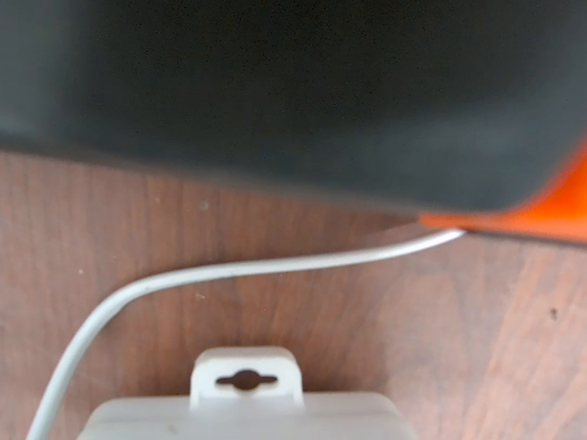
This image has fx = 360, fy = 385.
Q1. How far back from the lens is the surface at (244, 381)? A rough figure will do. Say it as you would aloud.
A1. nine centimetres

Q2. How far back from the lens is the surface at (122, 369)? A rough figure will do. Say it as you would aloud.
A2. nine centimetres

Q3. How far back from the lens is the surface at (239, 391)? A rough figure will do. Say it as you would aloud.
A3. eight centimetres

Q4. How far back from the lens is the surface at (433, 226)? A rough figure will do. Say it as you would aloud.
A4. nine centimetres

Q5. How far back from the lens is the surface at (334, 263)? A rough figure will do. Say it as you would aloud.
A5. nine centimetres

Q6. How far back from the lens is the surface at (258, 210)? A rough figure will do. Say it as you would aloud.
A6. eight centimetres

